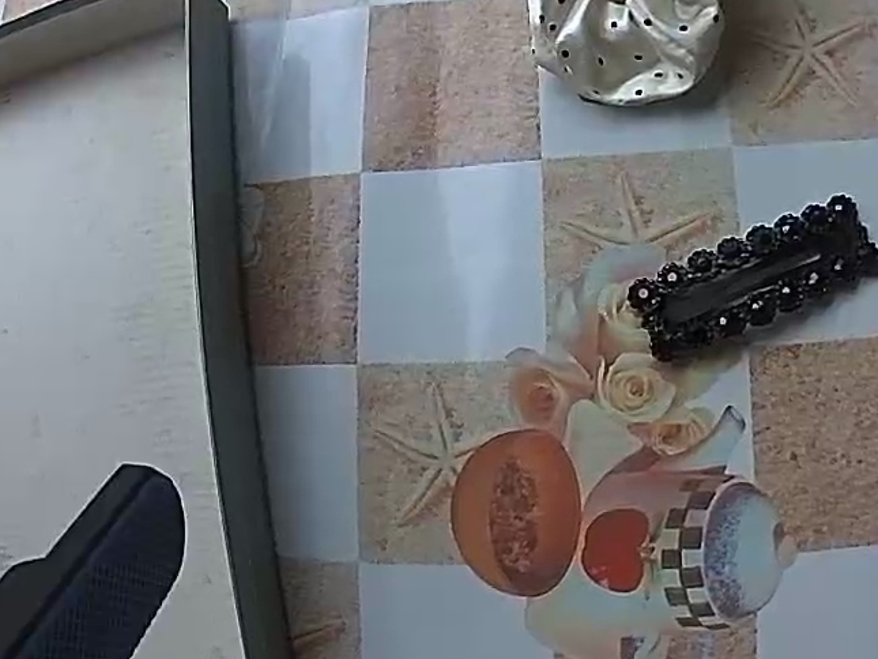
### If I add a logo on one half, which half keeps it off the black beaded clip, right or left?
Left

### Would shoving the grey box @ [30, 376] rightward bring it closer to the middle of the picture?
Yes

